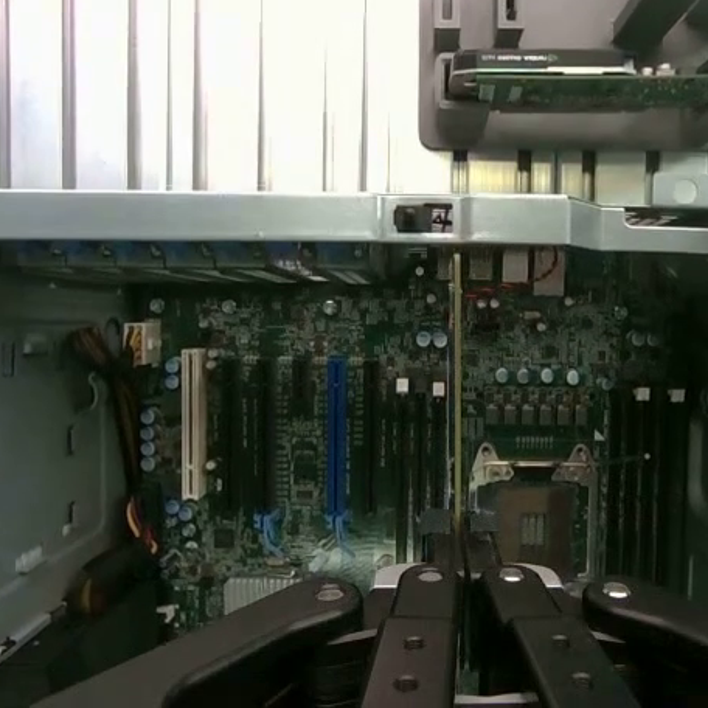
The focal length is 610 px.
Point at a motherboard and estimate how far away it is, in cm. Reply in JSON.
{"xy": [300, 451], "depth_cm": 35.9}
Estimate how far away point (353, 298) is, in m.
0.357
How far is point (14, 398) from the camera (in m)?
0.257
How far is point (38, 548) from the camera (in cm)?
27.5
